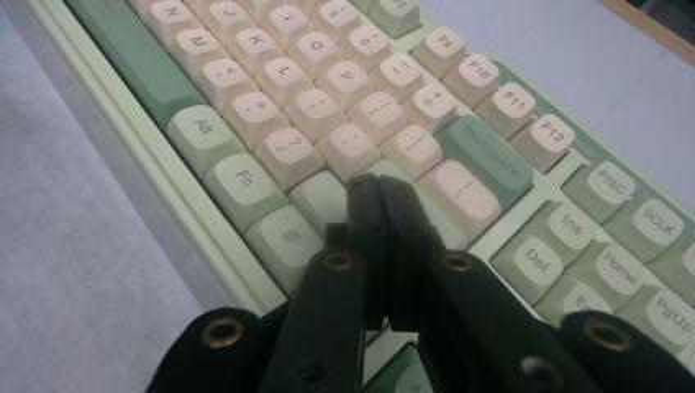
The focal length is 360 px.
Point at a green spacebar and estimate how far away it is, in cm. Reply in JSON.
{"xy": [159, 85], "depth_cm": 11.8}
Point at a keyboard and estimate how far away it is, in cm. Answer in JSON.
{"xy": [266, 97], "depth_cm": 12.4}
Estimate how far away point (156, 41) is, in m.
0.131
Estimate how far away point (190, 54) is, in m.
0.126
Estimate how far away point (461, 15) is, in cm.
23.3
